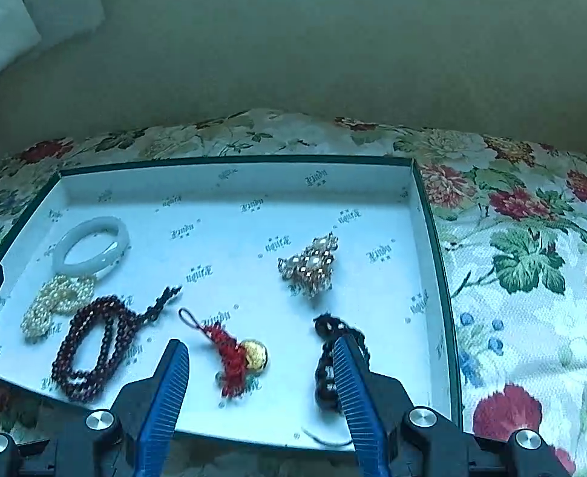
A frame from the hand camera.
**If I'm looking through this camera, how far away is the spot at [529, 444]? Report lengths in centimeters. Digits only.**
6.3

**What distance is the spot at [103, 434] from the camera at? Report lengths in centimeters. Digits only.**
6.4

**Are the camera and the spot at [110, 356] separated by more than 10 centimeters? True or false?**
True

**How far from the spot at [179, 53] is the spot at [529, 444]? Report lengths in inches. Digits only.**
20.6

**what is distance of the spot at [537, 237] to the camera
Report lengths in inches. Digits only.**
10.1

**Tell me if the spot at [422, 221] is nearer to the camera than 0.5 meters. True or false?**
True

